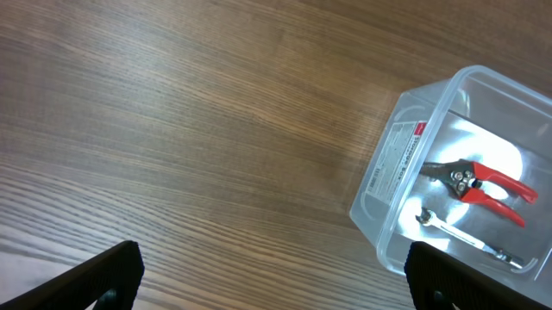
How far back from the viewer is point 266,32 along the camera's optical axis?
0.960ft

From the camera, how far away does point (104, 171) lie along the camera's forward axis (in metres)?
0.290

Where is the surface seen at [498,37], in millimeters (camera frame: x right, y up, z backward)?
(262, 140, -326)

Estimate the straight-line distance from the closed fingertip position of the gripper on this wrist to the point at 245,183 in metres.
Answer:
0.218

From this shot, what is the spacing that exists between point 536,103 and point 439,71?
0.337 ft

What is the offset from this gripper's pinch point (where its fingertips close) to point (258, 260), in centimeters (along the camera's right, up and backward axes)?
(-2.1, -8.8, -22.9)

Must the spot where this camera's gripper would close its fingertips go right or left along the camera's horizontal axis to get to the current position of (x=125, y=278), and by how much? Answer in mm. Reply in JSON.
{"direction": "left", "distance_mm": 46}

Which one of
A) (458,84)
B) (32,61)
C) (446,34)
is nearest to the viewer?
(458,84)

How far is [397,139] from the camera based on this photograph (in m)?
0.285

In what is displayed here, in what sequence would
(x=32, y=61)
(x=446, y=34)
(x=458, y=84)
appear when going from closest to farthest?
(x=458, y=84)
(x=32, y=61)
(x=446, y=34)

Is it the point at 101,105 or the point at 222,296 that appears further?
the point at 222,296

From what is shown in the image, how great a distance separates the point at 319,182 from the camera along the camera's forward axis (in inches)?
12.64

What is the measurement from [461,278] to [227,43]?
282 mm

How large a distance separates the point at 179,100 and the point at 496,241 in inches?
16.96

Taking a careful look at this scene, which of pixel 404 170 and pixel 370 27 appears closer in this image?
pixel 404 170

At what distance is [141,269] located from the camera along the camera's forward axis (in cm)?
9.7

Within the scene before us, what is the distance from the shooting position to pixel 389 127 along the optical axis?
31.7 centimetres

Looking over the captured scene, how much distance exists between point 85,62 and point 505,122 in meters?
0.480

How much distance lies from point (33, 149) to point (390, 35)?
0.394 metres

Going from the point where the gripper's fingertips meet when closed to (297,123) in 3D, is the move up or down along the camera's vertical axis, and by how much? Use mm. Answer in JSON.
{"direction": "up", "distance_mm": 69}

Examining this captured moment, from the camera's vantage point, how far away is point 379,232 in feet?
0.792

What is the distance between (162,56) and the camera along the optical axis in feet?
0.928

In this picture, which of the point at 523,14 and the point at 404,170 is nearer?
the point at 404,170

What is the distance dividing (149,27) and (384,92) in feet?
0.848

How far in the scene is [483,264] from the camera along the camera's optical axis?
366 millimetres

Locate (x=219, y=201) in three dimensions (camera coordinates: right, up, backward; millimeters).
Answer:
(-63, -50, -309)

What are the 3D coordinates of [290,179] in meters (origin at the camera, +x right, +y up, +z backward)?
(0.015, -0.027, -0.316)
